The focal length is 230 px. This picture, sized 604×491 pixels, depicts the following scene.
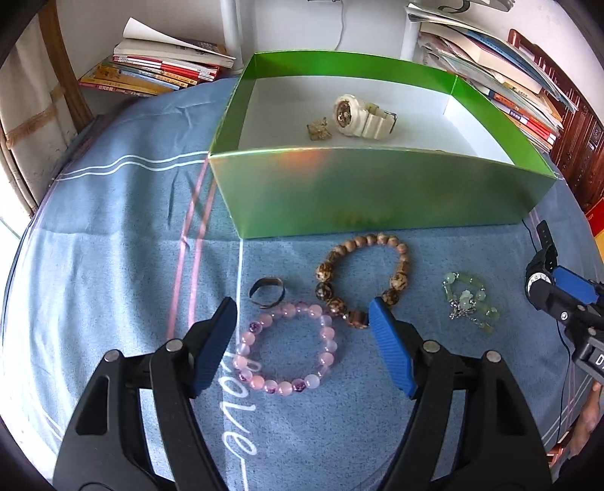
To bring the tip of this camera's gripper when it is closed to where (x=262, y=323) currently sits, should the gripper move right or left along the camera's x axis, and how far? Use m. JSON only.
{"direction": "left", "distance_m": 0.022}

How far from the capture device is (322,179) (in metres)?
0.11

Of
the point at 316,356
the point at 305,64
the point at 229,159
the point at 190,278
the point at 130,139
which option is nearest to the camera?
the point at 229,159

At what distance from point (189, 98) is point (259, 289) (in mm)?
317

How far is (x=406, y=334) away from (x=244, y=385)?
0.09 metres

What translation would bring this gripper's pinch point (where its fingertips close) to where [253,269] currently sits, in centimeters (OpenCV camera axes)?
(-3.0, -1.6, 1.5)

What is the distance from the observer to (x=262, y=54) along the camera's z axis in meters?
0.20

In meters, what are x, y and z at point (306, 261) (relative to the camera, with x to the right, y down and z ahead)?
(0.003, 0.014, 0.148)

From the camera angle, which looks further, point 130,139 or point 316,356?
point 130,139

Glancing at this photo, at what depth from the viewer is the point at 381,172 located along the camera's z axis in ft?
0.36

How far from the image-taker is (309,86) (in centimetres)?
23.5

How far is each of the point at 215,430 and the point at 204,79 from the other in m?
0.45

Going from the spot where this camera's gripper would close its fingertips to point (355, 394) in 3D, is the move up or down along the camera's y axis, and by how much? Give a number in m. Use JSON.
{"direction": "down", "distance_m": 0.051}

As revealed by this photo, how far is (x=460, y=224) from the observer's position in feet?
0.51

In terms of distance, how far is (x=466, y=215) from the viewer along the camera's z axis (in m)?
0.15

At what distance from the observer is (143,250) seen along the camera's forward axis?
150 mm

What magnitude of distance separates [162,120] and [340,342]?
1.135ft

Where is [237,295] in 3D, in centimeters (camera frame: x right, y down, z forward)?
(-4.0, 3.4, 13.7)

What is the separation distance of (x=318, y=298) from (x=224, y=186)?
3.26 inches

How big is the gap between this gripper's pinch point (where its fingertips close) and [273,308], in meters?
0.02

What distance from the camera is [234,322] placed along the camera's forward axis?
0.332ft

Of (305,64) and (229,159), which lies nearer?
(229,159)

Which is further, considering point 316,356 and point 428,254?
point 428,254

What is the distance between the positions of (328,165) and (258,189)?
0.121 feet

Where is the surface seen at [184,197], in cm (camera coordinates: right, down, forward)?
(-10.0, -3.6, 17.8)

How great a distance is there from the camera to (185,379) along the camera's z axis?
0.06m

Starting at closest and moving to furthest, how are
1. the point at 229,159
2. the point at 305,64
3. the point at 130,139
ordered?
the point at 229,159 < the point at 305,64 < the point at 130,139
